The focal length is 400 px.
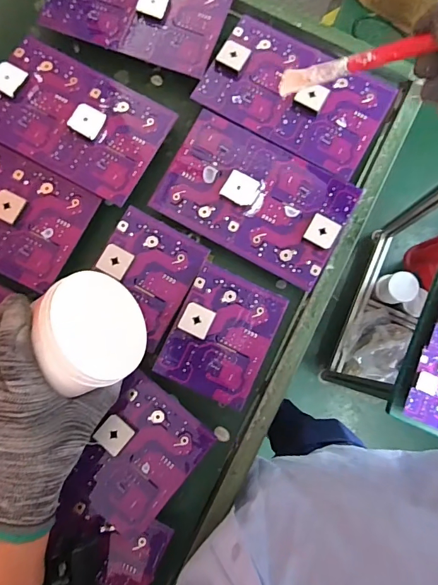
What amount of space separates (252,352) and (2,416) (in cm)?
23.3

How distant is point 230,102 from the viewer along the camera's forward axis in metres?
0.454

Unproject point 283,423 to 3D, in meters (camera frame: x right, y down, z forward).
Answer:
(0.192, 0.392, 1.209)

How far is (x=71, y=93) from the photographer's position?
0.456 metres

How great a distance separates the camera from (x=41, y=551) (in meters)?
0.333

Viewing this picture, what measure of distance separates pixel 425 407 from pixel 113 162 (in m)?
0.626

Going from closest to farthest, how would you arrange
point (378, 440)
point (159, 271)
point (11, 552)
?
point (11, 552)
point (159, 271)
point (378, 440)

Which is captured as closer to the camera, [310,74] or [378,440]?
[310,74]

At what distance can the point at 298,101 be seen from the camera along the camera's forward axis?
1.461ft

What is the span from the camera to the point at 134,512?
39.0cm

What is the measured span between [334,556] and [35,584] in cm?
23.8

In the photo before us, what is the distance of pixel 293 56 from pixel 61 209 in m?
0.317

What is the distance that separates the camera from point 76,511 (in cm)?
40.1

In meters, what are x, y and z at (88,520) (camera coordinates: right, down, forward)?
(-0.129, 0.226, 0.399)

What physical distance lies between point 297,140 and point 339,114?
57mm

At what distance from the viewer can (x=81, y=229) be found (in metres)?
0.441

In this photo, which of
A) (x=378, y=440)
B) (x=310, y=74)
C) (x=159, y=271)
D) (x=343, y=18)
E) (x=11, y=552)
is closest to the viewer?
(x=11, y=552)

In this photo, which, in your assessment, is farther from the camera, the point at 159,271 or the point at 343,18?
the point at 343,18

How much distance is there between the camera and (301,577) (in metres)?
0.273

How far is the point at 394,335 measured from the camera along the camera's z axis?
1.224 m

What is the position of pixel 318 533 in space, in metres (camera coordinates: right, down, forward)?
(0.075, 0.183, 0.306)

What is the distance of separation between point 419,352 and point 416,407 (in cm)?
9.5
